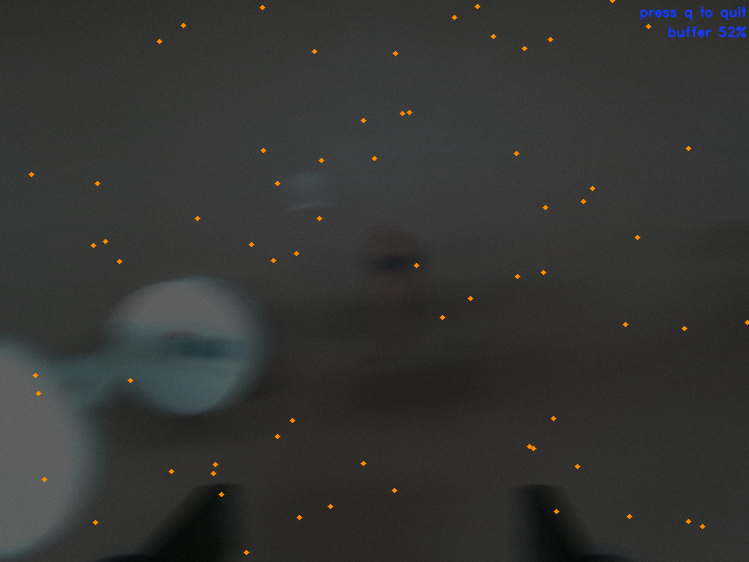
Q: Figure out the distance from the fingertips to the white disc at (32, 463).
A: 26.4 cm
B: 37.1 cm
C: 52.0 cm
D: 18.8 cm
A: D: 18.8 cm
